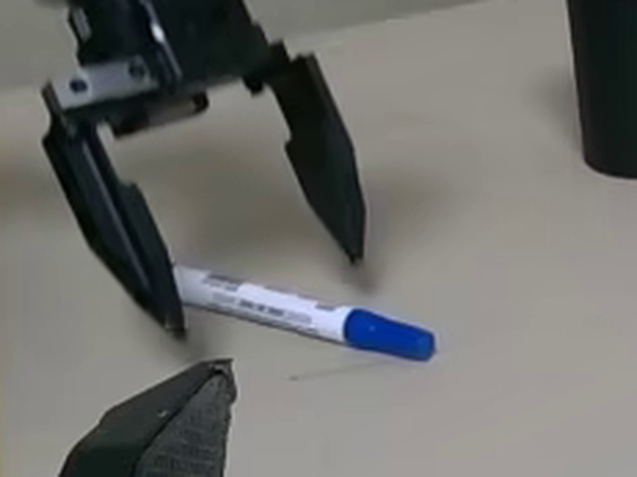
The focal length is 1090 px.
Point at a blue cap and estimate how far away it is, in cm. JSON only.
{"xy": [368, 329], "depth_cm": 40.0}
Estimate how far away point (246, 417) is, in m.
0.377
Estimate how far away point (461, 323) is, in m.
0.419
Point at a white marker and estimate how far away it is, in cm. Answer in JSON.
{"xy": [257, 301], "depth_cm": 43.0}
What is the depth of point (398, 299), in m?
0.439
